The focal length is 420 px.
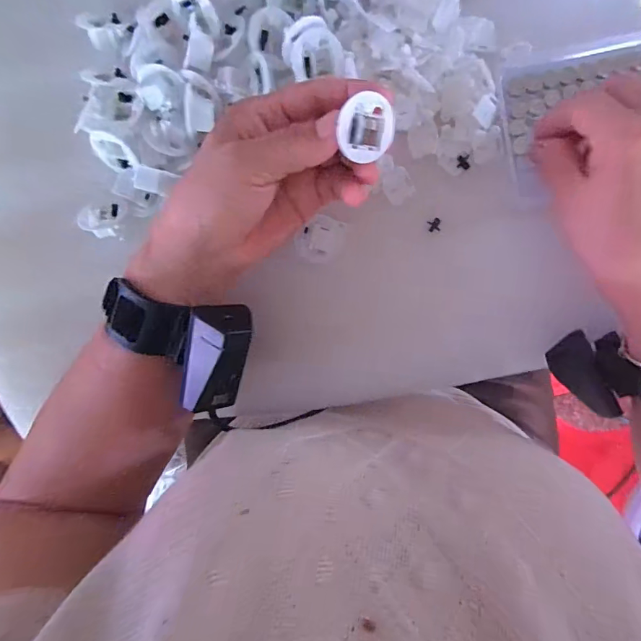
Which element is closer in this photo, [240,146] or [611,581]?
[611,581]

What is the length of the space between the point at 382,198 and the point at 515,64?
12.5cm

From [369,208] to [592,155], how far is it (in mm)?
137

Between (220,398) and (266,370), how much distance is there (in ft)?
0.198

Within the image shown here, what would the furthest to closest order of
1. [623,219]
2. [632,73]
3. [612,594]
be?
[632,73] > [623,219] > [612,594]

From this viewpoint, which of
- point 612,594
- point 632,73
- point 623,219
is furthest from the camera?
point 632,73

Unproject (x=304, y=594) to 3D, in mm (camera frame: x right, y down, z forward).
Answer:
(-5, 114, 169)

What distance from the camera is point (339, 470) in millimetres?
218

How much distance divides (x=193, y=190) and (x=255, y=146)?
0.042m

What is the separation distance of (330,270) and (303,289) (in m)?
0.024

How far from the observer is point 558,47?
281mm

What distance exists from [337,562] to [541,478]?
0.117 metres

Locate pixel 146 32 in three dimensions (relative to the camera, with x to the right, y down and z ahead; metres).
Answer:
(-0.107, -0.182, 0.304)

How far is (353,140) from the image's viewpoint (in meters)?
0.228

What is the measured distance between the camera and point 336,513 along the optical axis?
0.654ft

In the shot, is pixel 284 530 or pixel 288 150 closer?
pixel 284 530

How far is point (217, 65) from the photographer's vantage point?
0.300 metres

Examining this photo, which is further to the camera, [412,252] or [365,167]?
[412,252]

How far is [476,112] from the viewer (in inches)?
11.18

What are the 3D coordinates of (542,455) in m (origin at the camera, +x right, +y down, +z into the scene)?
(0.131, 0.080, 0.229)

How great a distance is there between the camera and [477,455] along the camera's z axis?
233mm

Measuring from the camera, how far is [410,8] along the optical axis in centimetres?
27.9

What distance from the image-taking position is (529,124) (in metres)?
0.278
